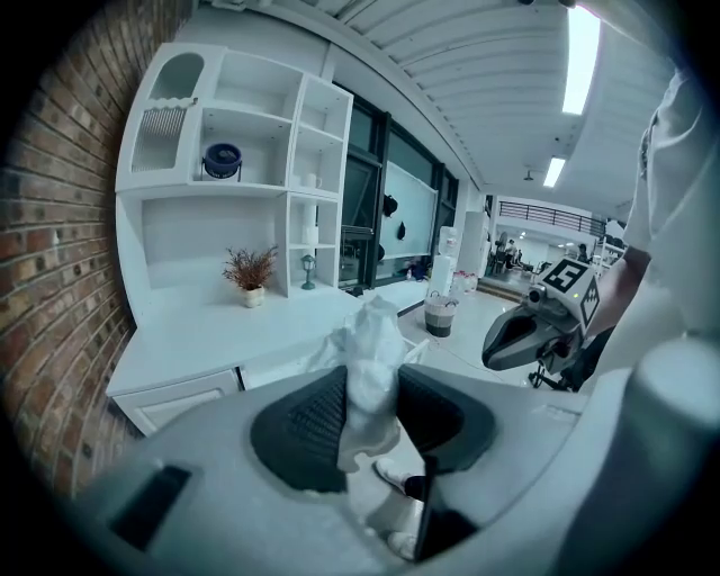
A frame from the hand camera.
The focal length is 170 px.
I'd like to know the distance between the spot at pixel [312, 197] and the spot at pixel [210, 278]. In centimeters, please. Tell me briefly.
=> Best guess: 67 cm.
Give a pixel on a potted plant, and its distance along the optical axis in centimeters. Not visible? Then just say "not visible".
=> [250, 273], 62 cm
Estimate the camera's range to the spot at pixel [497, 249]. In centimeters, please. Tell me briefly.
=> The spot at pixel [497, 249] sits about 483 cm away.
